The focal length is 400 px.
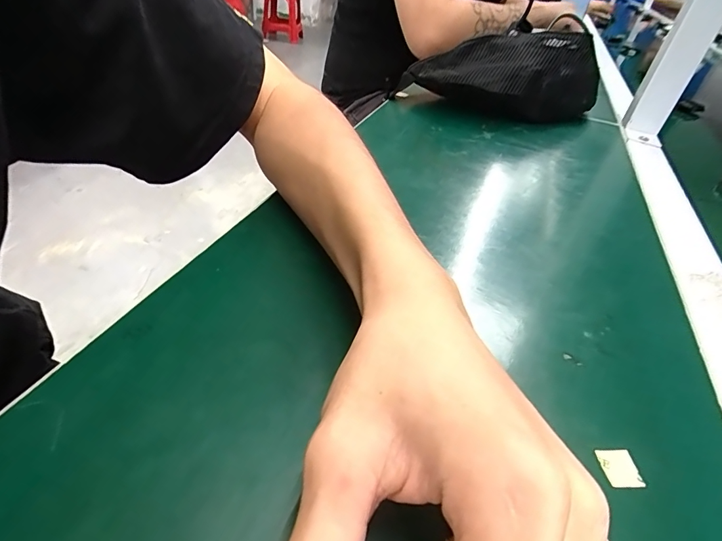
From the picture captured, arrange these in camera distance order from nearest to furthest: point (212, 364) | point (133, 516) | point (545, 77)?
point (133, 516) → point (212, 364) → point (545, 77)

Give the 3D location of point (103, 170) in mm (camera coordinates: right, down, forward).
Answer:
(-1019, -396, 1602)

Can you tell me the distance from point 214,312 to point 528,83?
461 mm

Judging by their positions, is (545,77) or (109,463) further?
(545,77)

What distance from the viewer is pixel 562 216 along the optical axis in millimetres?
341

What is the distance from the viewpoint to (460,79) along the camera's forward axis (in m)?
0.48

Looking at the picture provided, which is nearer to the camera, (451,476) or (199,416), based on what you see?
(451,476)

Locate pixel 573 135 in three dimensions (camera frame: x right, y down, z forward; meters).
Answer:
(0.264, -0.167, 0.503)

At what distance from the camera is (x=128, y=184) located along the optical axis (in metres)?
1.56

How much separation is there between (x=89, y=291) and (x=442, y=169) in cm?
125.2

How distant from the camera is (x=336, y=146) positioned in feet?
0.87

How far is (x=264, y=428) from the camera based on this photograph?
6.76 inches

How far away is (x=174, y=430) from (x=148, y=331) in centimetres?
6.0

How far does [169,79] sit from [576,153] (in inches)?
16.04

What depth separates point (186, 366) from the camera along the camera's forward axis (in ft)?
0.63

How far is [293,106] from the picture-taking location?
30.2 centimetres

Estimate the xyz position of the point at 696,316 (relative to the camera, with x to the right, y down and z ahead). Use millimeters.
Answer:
(214, 30, 259)

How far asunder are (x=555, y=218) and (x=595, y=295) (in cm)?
9.6

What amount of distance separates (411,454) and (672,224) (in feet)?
1.99

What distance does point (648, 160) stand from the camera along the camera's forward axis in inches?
20.27

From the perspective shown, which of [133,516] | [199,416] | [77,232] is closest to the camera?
[133,516]

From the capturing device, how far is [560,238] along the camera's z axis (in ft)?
1.04

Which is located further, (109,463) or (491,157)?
(491,157)
